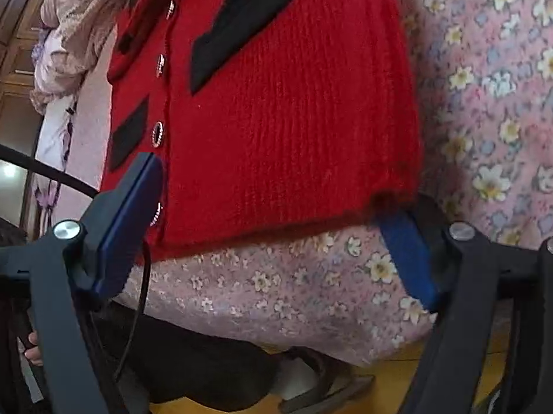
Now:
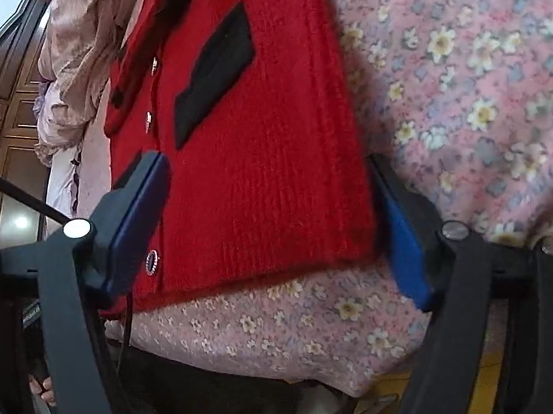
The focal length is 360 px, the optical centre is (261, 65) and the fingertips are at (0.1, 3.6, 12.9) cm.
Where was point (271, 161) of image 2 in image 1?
[308, 104]
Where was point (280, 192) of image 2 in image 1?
[317, 137]
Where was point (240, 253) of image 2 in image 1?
[264, 203]
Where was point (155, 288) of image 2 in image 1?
[154, 239]
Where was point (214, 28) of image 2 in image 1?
out of view
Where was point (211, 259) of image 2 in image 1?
[226, 210]
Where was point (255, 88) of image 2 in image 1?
[293, 29]
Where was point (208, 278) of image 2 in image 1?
[221, 229]
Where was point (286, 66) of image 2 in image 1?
[333, 6]
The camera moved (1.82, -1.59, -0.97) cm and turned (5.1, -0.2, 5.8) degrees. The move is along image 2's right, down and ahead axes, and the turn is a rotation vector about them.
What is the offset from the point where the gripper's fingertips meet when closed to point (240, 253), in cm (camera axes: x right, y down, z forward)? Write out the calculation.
In image 1: (264, 203)
Lens distortion: too large to triangulate
Depth by eye ~ 14.9 cm
Right of the camera ~ -0.9 cm
Down from the camera ~ 8.7 cm
Offset = (right, down, depth) - fingertips = (-0.9, 8.7, 14.9) - (0.1, 3.6, 12.9) = (-1.0, 5.1, 2.0) cm
Is that point where the fingertips would close? no
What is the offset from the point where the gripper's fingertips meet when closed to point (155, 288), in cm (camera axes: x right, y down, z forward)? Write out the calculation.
In image 1: (154, 239)
Lens distortion: too large to triangulate
Depth by eye ~ 22.9 cm
Right of the camera ~ -8.1 cm
Down from the camera ~ 17.1 cm
Offset = (right, down, depth) - fingertips = (-8.1, 17.1, 22.9) - (0.1, 3.6, 12.9) = (-8.2, 13.5, 10.0) cm
Is that point where the fingertips would close? no
